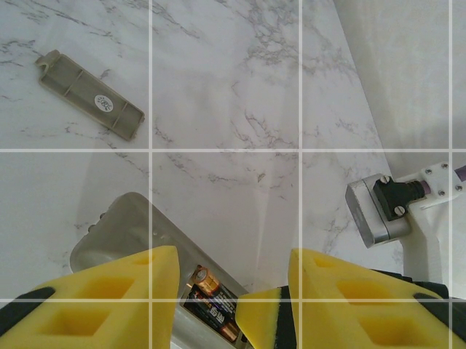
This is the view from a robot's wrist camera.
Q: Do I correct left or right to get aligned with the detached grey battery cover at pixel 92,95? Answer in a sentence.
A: Measured against the claw, the detached grey battery cover at pixel 92,95 lies left.
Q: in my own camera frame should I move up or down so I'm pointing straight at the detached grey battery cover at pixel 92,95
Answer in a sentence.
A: Going by the hand-eye camera, the hand must shift toward the detached grey battery cover at pixel 92,95 up.
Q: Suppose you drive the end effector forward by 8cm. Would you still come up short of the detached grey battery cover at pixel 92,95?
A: Yes.
